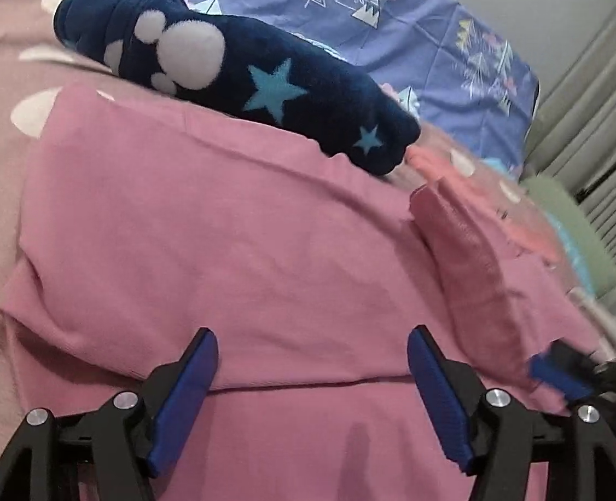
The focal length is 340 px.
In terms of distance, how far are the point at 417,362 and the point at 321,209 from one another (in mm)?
121

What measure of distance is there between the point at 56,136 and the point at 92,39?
0.569 feet

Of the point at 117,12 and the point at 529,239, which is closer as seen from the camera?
the point at 117,12

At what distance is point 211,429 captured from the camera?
0.312ft

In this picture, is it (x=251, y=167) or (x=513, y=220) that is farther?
(x=513, y=220)

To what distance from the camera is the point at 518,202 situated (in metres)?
0.696

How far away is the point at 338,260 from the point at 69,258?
133 millimetres

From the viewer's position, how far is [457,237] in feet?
0.669

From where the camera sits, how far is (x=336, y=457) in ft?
0.362

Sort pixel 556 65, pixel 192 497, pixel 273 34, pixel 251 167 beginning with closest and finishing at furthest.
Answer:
pixel 192 497 < pixel 251 167 < pixel 273 34 < pixel 556 65

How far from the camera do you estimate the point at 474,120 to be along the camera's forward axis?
3.118ft

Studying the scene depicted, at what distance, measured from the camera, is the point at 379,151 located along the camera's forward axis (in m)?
0.293

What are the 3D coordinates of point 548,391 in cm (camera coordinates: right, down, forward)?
(19.4, 11.6, 20.3)

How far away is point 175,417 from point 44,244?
0.076 m

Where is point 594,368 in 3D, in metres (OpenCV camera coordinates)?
(0.175, 0.073, 0.141)

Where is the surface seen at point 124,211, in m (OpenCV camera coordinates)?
(-0.078, -0.016, 0.127)

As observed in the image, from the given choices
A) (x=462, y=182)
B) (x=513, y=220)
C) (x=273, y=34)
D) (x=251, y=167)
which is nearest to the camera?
(x=251, y=167)

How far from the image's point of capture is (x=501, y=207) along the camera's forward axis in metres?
0.625

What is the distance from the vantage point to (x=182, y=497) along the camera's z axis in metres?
0.075

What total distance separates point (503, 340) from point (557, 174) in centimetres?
142.8

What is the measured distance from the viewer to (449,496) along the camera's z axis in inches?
4.57

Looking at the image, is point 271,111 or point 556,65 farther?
point 556,65

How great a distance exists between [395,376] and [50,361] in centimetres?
14.6
